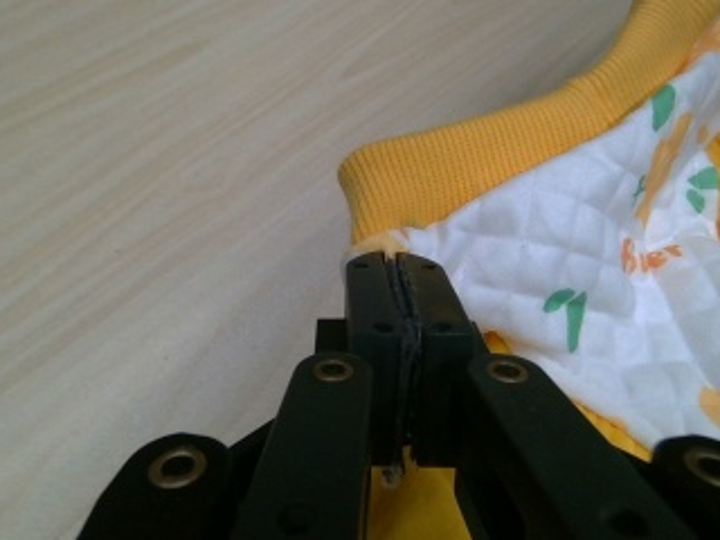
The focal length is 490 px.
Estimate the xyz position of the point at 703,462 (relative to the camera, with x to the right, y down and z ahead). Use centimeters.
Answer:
(4.1, 2.3, 5.9)

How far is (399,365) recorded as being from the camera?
81mm

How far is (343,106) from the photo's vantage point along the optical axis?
20.6 centimetres

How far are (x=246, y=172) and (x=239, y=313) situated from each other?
0.190ft

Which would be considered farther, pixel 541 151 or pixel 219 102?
pixel 219 102

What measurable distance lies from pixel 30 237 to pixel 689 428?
0.218 meters

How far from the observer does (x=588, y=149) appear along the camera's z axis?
0.114 meters

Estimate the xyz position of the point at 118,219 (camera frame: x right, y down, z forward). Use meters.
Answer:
(-0.089, -0.019, 0.178)

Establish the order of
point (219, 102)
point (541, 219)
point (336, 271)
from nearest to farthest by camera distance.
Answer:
point (541, 219), point (336, 271), point (219, 102)

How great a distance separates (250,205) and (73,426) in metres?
0.094

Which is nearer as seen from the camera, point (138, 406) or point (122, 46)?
point (138, 406)

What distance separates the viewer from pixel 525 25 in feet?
0.762

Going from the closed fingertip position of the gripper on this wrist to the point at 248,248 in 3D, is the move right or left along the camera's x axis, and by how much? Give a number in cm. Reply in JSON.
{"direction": "left", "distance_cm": 4.7}

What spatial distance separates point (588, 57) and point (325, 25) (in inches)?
4.81

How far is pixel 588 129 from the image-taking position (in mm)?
115

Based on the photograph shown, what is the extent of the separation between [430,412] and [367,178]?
0.180 feet

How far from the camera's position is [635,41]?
4.44 inches

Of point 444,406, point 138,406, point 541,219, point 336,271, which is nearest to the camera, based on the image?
point 444,406

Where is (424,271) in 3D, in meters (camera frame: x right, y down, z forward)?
(0.013, 0.000, 0.098)

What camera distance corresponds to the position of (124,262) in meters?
0.171

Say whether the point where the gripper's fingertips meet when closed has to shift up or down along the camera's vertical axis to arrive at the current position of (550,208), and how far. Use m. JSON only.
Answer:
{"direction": "up", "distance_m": 0.022}

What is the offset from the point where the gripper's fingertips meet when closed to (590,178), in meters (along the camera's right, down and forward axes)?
(0.047, -0.029, 0.000)

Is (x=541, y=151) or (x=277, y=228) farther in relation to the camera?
(x=277, y=228)

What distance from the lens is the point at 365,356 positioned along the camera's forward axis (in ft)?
0.261

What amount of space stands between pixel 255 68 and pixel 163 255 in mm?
94

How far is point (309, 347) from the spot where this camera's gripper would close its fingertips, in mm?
58

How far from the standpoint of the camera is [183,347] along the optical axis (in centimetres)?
16.1
